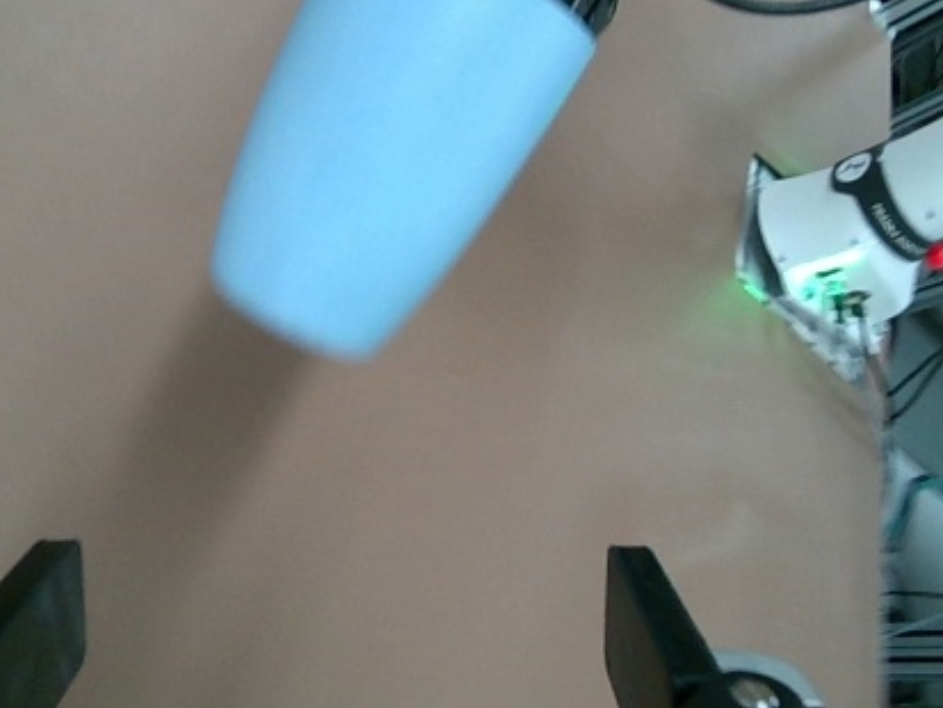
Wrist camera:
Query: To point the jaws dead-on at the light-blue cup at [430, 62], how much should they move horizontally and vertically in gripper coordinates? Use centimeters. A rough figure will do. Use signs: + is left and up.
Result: [-2, 10]
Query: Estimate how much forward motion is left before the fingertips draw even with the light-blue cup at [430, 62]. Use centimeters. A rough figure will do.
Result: 11
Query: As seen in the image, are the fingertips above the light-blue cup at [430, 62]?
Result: no
